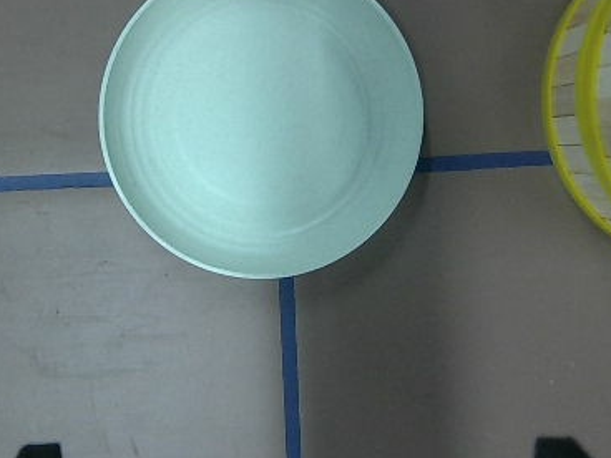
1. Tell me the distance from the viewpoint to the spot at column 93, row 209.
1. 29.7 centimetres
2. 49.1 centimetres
2. 49.1 centimetres
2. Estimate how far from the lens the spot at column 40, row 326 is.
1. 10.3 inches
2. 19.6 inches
2. 19.6 inches
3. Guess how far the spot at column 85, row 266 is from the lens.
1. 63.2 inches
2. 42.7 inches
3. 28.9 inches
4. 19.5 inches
4. 19.5 inches
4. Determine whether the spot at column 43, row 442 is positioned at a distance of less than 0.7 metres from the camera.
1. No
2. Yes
2. Yes
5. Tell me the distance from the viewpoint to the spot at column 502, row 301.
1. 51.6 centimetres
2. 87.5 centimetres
1. 51.6 centimetres
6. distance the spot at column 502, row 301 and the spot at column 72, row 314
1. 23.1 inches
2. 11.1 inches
2. 11.1 inches
